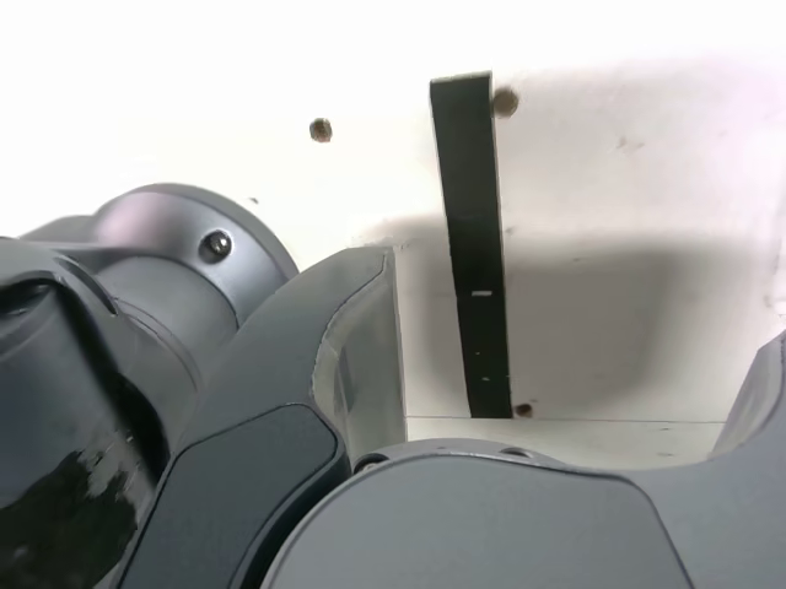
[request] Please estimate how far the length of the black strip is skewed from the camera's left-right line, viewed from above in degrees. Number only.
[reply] 80
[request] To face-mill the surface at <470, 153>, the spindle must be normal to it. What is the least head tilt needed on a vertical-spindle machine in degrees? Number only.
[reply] 0
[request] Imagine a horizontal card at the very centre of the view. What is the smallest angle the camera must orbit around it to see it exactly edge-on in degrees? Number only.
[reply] 58
